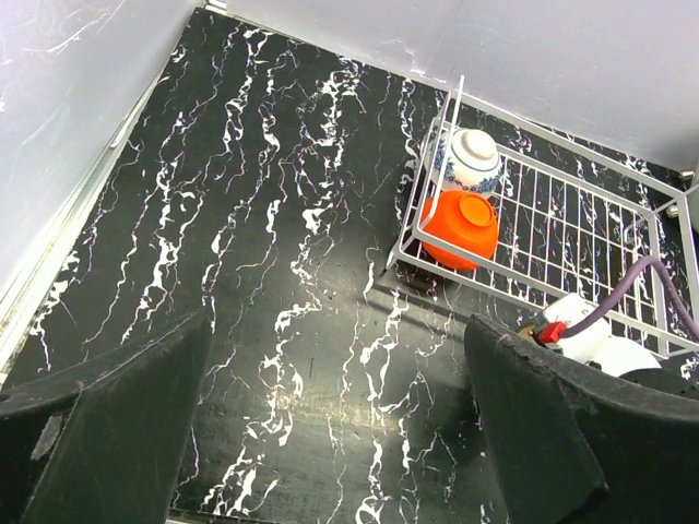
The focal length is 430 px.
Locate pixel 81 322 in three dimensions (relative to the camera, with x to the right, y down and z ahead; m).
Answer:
(-0.272, 0.060, 0.443)

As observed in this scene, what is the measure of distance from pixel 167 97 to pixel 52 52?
187 mm

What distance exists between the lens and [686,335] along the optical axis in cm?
67.2

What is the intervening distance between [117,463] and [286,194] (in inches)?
20.28

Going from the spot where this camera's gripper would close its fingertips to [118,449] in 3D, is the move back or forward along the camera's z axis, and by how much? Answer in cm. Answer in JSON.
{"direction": "back", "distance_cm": 6.4}

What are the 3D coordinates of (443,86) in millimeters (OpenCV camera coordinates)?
(186, -324, 773)

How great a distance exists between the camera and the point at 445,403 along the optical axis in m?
0.512

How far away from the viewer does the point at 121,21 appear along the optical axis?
1.679ft

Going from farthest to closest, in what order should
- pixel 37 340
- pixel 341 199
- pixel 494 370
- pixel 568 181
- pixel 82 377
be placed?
pixel 568 181 → pixel 341 199 → pixel 37 340 → pixel 494 370 → pixel 82 377

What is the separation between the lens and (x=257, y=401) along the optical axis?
457 mm

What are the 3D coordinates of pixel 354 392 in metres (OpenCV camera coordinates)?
(0.015, 0.146, 0.489)

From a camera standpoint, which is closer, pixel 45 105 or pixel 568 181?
pixel 45 105

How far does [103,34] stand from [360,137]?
1.180 feet

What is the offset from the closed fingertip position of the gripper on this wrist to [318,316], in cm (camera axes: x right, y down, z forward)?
(-2.6, 4.3, 36.8)

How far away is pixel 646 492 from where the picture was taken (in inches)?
2.56

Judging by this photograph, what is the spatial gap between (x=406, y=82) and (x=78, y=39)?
1.662 feet

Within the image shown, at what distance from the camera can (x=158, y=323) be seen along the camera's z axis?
1.521 ft

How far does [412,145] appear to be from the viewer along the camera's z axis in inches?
27.06

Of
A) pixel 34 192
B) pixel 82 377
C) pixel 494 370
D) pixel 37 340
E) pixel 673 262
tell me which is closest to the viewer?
pixel 82 377

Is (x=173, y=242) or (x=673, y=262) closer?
(x=173, y=242)

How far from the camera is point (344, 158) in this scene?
637mm

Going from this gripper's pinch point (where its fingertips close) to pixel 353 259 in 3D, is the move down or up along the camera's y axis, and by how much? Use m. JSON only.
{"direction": "up", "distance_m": 0.026}

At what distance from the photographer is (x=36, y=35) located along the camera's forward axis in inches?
15.31

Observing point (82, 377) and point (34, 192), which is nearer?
point (82, 377)

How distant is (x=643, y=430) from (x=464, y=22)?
0.763 metres

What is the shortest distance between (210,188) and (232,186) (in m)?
0.028

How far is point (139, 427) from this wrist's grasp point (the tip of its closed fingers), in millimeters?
72
